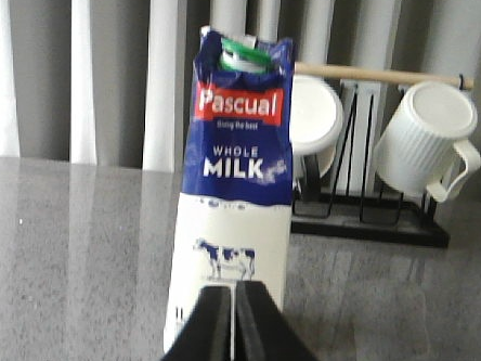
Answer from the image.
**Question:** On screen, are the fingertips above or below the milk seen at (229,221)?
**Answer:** below

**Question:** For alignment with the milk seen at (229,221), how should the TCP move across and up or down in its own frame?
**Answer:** left by 0.5 cm, then down by 5.5 cm

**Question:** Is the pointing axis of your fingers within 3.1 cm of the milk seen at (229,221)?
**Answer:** no

